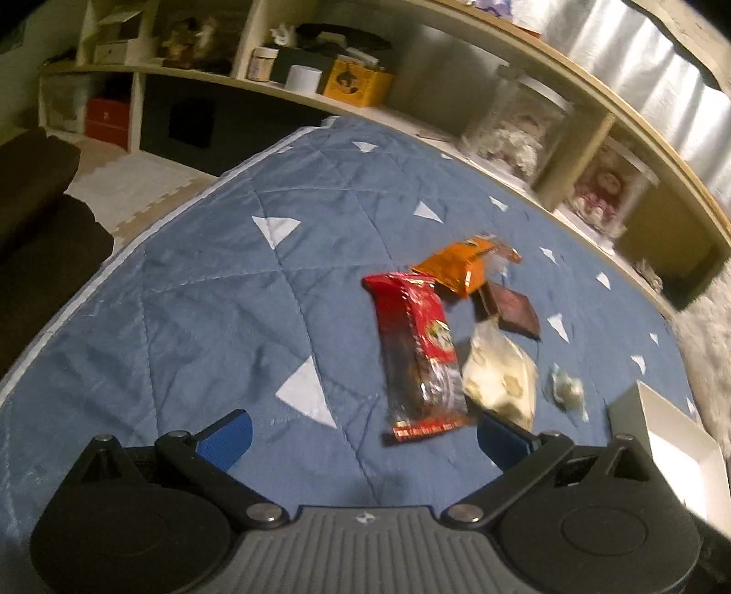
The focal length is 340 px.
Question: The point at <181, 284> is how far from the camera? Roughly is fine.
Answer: About 20 cm.

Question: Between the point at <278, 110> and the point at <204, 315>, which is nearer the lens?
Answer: I'd say the point at <204, 315>.

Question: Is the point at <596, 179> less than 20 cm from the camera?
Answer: no

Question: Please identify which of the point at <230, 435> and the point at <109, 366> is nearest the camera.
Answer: The point at <230, 435> is nearer the lens.

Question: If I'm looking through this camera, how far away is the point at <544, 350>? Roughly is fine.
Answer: Maybe 32 cm.

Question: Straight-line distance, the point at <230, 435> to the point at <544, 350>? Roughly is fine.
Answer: The distance is about 31 cm.

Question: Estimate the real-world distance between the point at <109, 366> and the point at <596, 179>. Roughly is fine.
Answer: They're about 85 cm apart.

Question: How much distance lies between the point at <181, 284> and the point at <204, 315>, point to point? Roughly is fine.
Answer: Looks like 3 cm.

